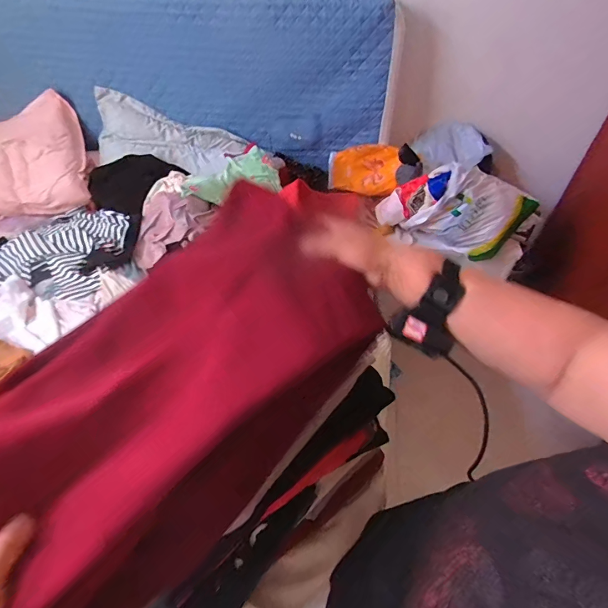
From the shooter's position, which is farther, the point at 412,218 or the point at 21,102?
the point at 21,102

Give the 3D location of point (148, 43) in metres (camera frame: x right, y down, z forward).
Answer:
(-0.572, -0.961, 1.409)

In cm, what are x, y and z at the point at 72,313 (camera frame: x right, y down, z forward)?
(-62.7, 2.5, 103.4)

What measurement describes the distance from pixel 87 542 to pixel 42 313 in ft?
2.84

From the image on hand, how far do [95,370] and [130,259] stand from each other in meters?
0.85

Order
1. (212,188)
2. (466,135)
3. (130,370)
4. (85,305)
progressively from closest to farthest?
(130,370)
(85,305)
(212,188)
(466,135)

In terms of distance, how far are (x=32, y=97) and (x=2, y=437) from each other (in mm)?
1718

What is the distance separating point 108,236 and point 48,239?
7.22 inches

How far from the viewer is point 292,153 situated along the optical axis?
1526 millimetres

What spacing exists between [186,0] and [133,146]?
1.707 ft

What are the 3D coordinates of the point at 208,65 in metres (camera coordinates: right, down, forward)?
(-0.355, -0.890, 1.427)

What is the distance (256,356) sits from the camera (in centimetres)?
45.8

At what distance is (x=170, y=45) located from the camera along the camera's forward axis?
1.41 metres

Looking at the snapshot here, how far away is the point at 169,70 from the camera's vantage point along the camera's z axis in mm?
1462

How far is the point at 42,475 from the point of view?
1.172 ft

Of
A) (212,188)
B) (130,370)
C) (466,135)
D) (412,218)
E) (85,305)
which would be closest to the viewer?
(130,370)

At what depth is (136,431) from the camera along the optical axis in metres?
0.42

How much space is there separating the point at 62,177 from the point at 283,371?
1.43 metres

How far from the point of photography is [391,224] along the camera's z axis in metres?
1.40

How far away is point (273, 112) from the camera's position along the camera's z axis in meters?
1.44

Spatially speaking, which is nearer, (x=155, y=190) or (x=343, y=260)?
(x=343, y=260)

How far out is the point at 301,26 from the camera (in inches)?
48.72
